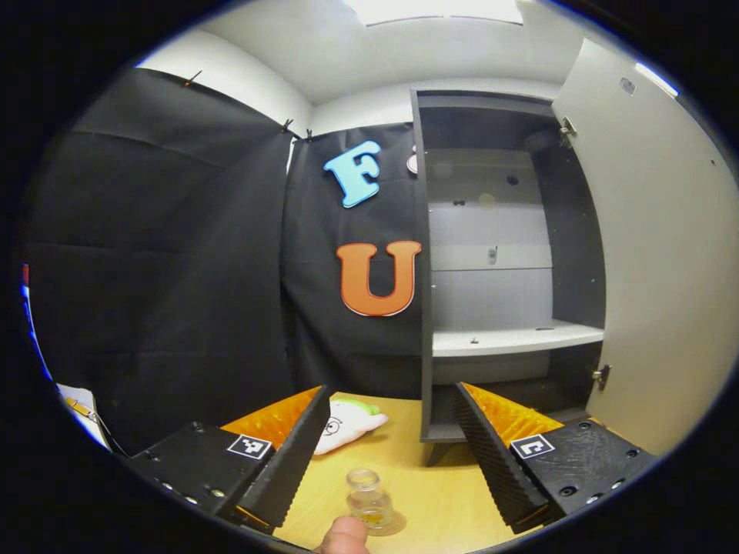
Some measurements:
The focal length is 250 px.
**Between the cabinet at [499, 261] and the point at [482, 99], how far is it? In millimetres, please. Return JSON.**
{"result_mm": 480}

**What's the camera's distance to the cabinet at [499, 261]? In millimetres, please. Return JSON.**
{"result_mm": 592}

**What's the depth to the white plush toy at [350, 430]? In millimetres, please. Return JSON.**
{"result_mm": 444}

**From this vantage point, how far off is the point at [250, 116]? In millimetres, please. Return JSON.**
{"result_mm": 747}

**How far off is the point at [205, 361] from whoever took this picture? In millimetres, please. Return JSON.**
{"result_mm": 632}

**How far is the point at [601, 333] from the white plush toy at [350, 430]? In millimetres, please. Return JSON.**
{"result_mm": 550}

